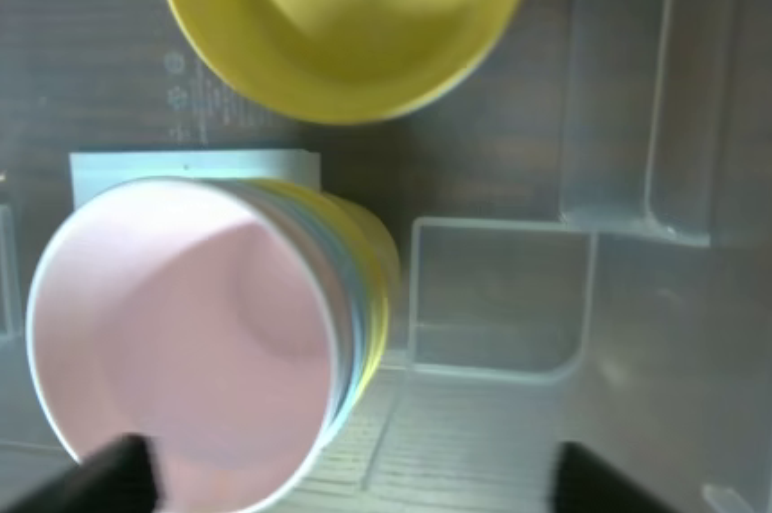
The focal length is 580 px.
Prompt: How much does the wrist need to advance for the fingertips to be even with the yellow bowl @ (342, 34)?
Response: roughly 171 mm

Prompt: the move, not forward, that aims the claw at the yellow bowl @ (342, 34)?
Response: 3 mm to the left / 62 mm up

